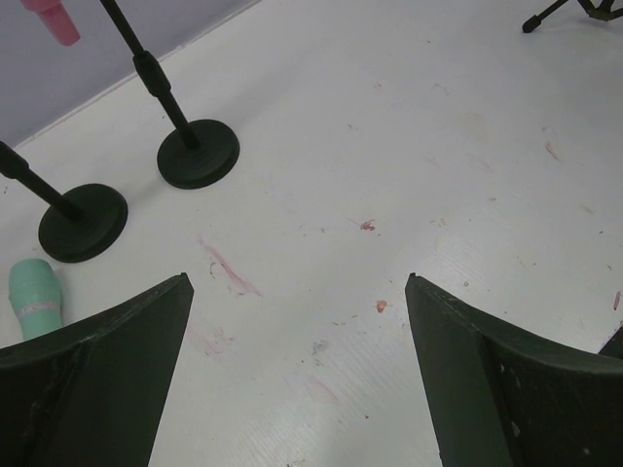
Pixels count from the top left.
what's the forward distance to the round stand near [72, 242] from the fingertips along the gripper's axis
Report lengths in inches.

8.0 in or so.

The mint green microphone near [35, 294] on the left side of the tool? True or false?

true

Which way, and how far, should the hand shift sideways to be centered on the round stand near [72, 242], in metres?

Approximately 0.282 m to the left.

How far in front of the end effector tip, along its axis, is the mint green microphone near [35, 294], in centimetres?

12.7 cm in the pointing direction.

